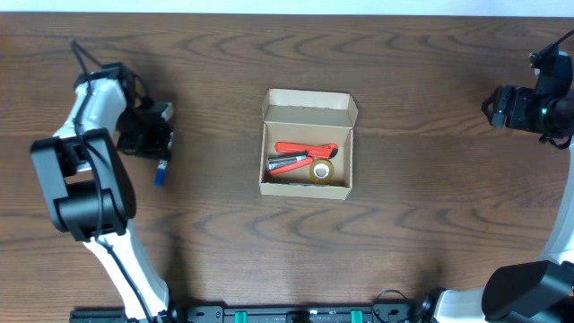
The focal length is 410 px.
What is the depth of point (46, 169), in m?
0.504
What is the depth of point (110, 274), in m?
0.592
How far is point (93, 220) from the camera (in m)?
0.526
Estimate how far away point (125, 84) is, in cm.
69.8
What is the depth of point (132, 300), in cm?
62.9
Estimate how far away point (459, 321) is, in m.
0.605
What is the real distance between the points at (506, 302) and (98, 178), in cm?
49.9
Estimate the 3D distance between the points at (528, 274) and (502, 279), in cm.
5.4
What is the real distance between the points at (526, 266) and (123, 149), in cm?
73.1
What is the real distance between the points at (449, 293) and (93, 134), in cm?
58.9
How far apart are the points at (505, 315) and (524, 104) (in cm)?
33.9
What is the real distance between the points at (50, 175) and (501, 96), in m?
0.661
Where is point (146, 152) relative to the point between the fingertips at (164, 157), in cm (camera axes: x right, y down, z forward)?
-1.3, -1.0, -8.1
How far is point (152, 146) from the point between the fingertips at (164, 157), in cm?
10.5
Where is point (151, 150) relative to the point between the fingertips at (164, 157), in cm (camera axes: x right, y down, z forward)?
0.5, -1.3, -10.6
